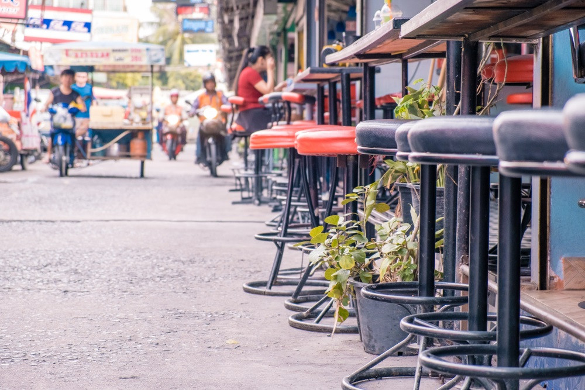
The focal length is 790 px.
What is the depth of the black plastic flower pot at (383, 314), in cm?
282.2
